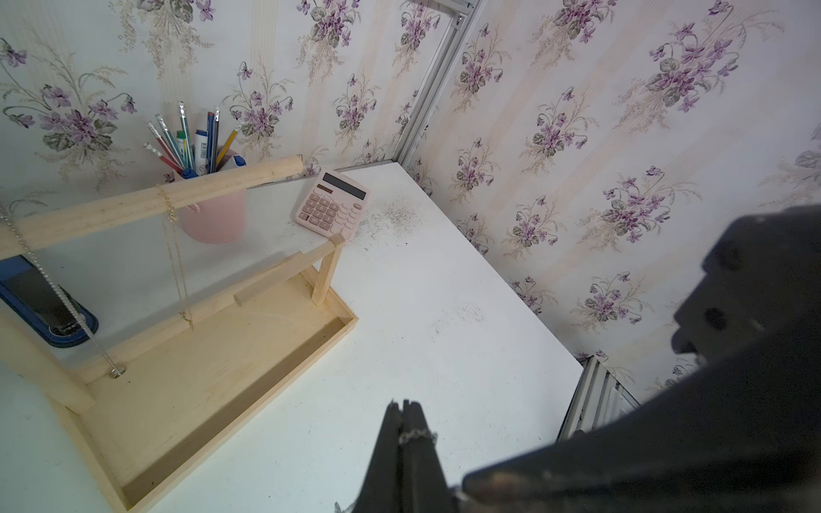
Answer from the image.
Now find how far the pink calculator near x=332, y=207 is from the pale wooden jewelry display stand near x=146, y=423. Reply in plain English. The actual distance between the pale wooden jewelry display stand near x=146, y=423 and the pink calculator near x=332, y=207 is close to 0.412 m.
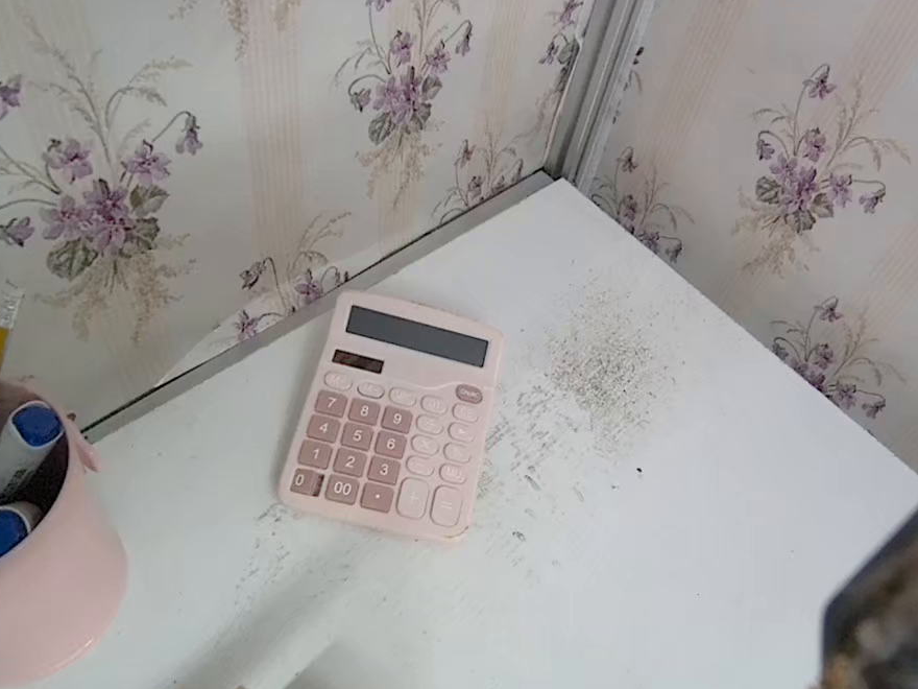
Now find how far the pink cup near x=5, y=624 is from the pink calculator near x=388, y=446. Reply in plain English. The actual distance between the pink calculator near x=388, y=446 and the pink cup near x=5, y=624 is close to 0.208 m.
